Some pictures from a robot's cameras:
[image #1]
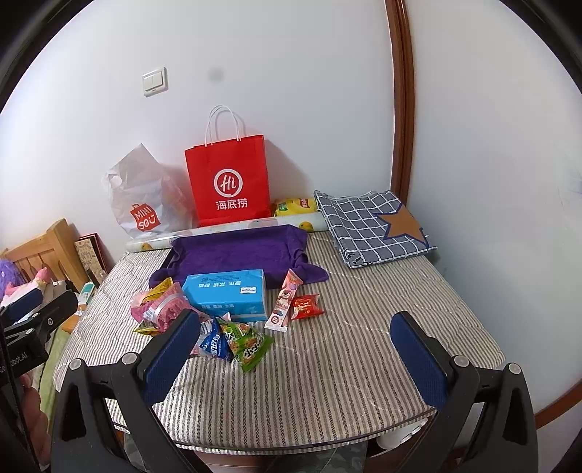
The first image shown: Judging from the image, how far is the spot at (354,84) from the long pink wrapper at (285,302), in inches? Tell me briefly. Approximately 26.1 in.
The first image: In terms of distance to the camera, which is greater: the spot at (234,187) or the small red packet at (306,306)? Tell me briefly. The spot at (234,187), it's more distant.
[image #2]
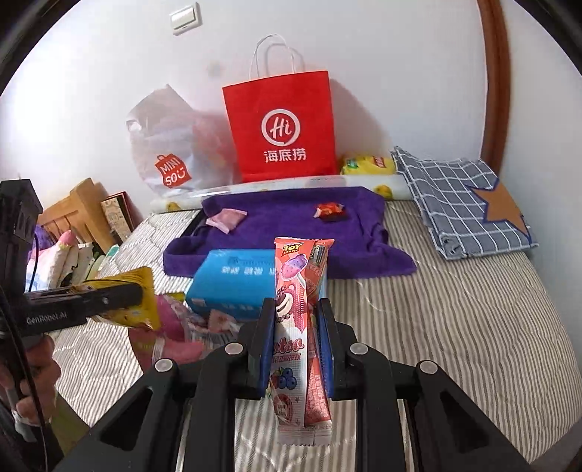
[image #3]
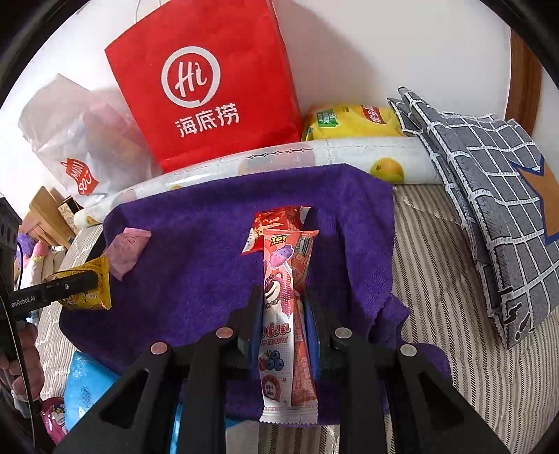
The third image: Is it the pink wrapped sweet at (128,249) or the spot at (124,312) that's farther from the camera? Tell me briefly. Looks like the pink wrapped sweet at (128,249).
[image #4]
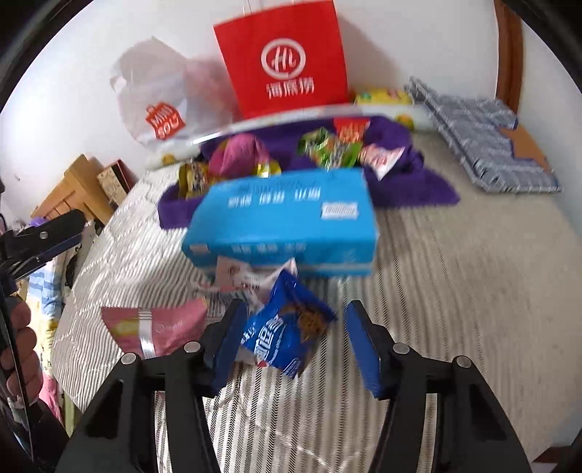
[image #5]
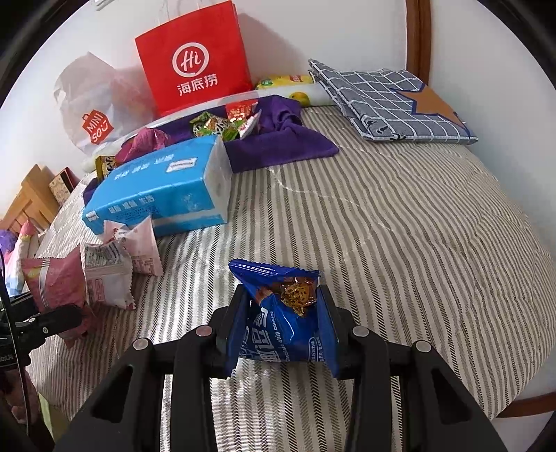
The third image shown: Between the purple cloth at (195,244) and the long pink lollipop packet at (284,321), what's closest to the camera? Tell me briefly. The long pink lollipop packet is nearer the lens.
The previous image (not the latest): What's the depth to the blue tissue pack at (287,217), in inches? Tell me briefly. Maybe 6.3 in.
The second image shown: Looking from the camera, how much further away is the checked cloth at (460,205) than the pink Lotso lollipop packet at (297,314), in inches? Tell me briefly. Roughly 10.0 in farther from the camera.
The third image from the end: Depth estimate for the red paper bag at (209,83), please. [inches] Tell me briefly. It's roughly 7.5 in from the lens.
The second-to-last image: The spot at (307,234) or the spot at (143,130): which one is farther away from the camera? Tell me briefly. The spot at (143,130) sits farther back.
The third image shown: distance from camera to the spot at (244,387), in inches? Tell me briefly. Somewhere near 4.5 in.
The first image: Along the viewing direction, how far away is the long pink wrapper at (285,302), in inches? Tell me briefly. Estimated at 15.0 in.
